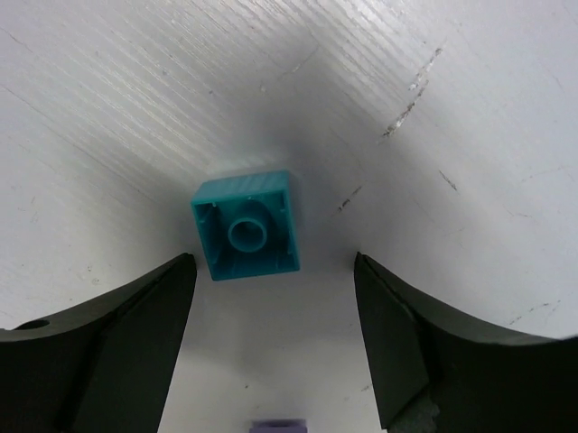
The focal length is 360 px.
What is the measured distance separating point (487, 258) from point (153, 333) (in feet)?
0.438

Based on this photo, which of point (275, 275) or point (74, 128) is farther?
point (275, 275)

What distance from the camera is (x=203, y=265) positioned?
150 mm

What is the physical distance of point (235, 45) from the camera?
4.45 inches

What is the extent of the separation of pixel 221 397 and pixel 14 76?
168 millimetres

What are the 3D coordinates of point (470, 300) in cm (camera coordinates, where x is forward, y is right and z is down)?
(15.9, 8.2, 3.6)

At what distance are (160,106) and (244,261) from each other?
2.42 inches

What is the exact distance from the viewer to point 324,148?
0.128 m

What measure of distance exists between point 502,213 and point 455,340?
0.099m

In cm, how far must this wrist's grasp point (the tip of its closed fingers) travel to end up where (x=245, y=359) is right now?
6.0

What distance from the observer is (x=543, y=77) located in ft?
0.385

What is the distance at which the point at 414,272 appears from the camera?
152 millimetres

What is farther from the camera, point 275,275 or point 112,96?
point 275,275

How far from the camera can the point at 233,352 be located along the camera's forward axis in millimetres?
173

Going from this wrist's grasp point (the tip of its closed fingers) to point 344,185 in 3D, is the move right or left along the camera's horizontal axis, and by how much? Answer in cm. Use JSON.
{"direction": "right", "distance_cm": 2.7}

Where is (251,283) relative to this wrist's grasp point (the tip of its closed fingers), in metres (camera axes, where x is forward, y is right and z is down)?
(0.005, -0.010, 0.010)

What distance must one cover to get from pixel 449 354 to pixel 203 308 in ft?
0.395

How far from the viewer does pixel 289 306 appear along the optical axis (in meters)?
0.160

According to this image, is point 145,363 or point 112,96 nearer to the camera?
point 145,363

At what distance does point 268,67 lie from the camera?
0.380 feet

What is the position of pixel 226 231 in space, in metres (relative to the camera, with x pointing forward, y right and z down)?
(0.131, -0.023, 0.004)

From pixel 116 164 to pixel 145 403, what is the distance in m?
0.083

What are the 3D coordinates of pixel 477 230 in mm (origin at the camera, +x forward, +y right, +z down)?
(143, 77, 3)

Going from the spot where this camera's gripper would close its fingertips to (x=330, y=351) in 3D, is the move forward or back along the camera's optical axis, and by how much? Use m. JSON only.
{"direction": "forward", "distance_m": 0.023}

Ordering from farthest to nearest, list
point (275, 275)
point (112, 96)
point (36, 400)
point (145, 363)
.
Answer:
point (275, 275)
point (112, 96)
point (145, 363)
point (36, 400)

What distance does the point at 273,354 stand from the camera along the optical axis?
173 millimetres

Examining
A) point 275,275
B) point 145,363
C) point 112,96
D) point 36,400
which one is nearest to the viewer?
point 36,400
